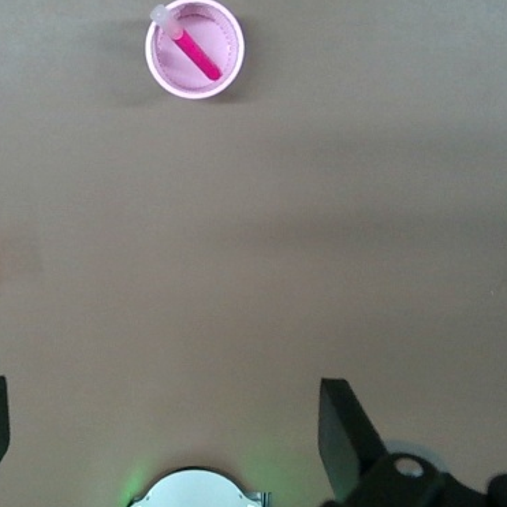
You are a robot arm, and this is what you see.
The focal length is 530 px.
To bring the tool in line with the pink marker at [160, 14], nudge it left.
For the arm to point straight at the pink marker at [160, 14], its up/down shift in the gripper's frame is 20.7 centimetres up.
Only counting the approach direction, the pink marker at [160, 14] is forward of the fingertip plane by 31.7 centimetres.
